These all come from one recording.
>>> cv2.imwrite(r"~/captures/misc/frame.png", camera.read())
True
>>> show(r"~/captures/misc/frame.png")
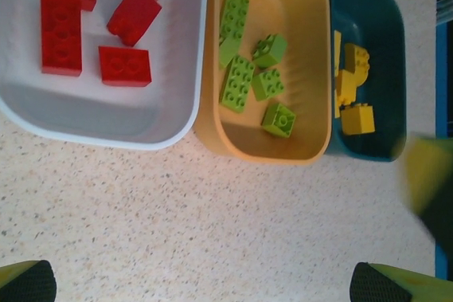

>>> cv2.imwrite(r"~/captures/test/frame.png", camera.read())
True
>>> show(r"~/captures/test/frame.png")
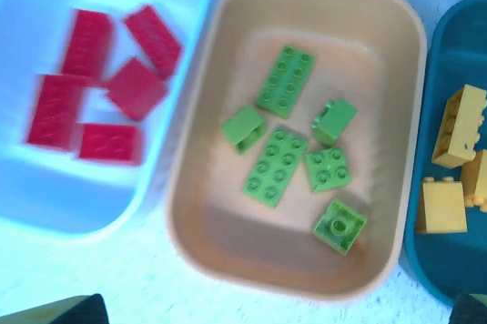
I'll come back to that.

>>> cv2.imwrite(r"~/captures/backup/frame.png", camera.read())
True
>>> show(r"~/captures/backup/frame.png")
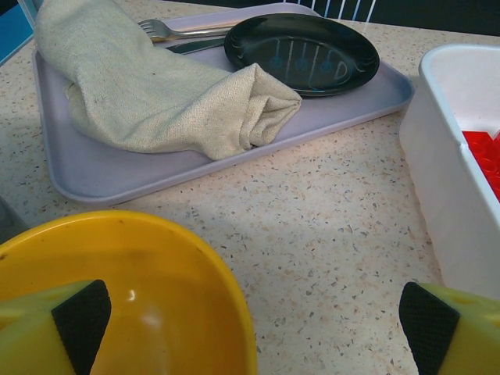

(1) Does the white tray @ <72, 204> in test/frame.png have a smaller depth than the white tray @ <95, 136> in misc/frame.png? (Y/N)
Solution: N
